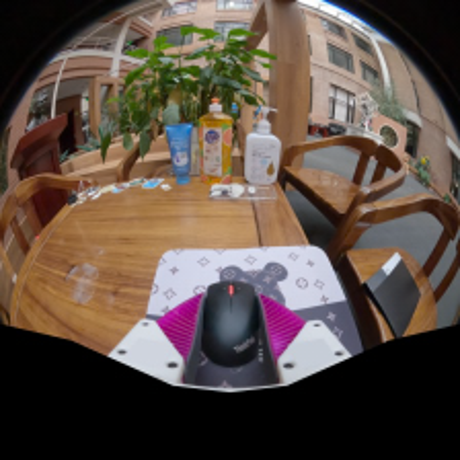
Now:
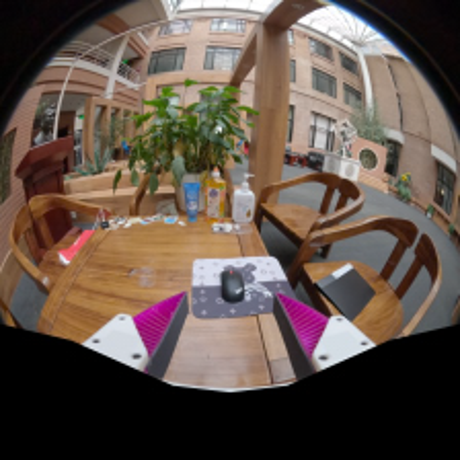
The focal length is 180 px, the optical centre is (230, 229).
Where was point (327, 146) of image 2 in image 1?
[348, 119]
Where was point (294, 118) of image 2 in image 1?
[313, 89]
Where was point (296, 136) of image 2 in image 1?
[316, 107]
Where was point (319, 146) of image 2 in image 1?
[339, 119]
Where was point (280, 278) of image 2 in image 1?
[335, 297]
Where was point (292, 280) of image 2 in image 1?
hidden
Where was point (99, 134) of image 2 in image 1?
[107, 111]
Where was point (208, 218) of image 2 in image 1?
[206, 177]
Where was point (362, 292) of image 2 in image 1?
[411, 296]
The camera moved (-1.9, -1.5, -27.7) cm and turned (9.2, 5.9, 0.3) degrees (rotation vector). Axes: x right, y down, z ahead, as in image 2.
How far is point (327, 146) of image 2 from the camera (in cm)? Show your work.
Same point in image 1: (348, 119)
Lens distortion: too large to triangulate
Depth by eye: about 641.9 cm
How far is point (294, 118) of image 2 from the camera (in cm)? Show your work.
Same point in image 1: (313, 89)
Lens distortion: too large to triangulate
Depth by eye: about 578.7 cm
